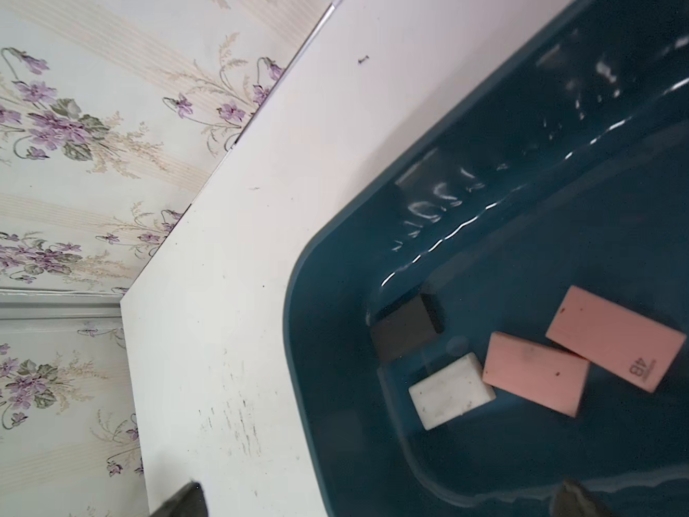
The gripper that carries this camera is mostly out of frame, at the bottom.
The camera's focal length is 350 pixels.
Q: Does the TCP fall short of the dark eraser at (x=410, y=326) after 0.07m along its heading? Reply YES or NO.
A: YES.
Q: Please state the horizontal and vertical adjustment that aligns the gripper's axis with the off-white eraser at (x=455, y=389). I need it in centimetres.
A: Right by 4cm, down by 4cm.
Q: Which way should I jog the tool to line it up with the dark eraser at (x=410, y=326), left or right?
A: Right.
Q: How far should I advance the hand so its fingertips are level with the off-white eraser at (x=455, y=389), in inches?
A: Approximately 3in.
